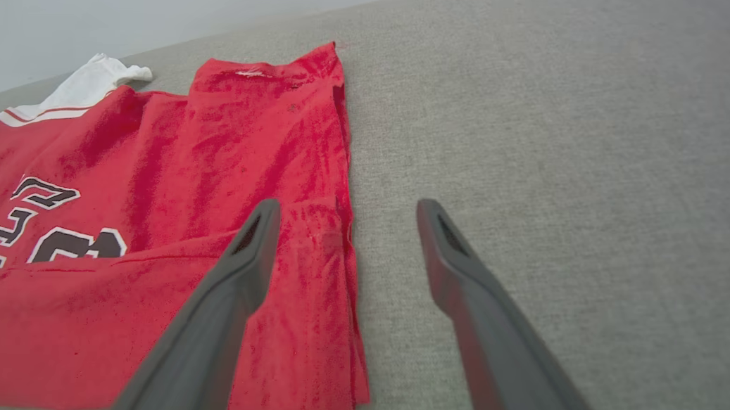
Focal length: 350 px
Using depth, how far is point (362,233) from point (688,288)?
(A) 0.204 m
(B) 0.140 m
B
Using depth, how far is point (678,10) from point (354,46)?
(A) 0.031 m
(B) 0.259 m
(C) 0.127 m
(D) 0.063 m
B
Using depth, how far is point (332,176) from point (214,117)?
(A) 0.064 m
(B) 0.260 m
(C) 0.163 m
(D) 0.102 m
D
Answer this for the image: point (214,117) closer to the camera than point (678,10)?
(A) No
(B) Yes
B
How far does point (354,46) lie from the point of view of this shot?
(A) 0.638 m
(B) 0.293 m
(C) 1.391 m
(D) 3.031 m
B
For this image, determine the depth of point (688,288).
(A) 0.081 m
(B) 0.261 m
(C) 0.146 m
C
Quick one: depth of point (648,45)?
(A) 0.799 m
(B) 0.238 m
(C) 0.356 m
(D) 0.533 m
B
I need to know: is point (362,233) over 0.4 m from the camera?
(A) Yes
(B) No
B
